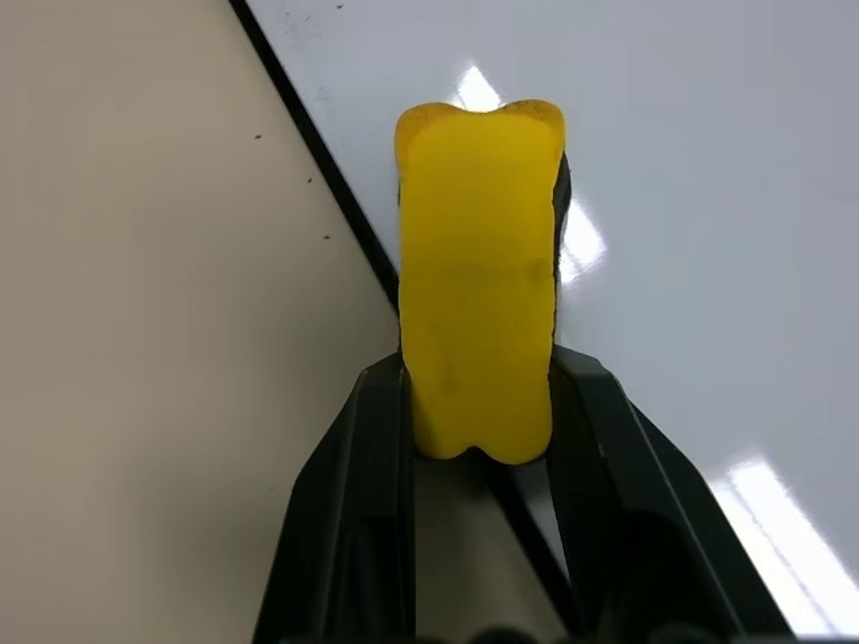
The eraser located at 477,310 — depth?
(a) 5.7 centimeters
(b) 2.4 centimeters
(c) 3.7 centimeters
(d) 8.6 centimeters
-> d
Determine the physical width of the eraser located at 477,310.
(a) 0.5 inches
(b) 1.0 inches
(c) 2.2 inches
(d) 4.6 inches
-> b
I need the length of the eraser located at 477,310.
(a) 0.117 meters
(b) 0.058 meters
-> b
